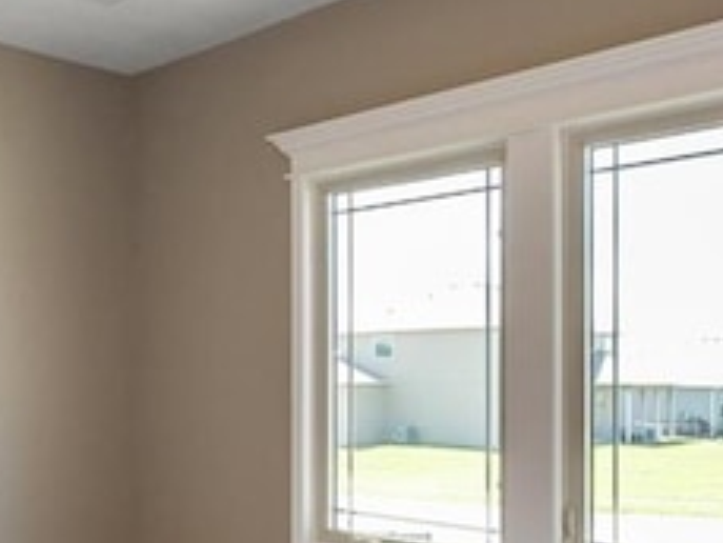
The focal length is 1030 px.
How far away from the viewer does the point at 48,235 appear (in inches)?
178

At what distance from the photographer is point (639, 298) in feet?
11.4

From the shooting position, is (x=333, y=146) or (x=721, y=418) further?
(x=333, y=146)

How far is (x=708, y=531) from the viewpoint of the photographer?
3.30m

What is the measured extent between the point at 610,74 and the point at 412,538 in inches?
67.9

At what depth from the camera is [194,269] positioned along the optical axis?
463 cm

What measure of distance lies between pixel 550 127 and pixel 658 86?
1.12ft

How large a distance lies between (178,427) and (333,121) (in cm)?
154

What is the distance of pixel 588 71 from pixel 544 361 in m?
0.90

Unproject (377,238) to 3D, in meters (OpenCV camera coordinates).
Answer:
(0.04, -0.12, 4.18)

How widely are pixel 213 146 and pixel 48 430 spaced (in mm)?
1453

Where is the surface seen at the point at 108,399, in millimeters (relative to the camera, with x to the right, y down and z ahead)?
(-1183, 593, 4714)

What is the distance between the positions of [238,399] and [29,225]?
1.20m

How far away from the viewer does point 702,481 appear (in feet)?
10.9

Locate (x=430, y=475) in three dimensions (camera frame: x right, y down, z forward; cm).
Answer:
(24, 76, 392)

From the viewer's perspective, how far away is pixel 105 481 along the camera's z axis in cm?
466

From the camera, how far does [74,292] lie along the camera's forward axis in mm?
4600

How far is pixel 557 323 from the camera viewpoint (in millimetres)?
3550

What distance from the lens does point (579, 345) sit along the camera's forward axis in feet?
11.6

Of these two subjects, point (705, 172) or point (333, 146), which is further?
point (333, 146)

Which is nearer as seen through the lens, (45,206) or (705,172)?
(705,172)
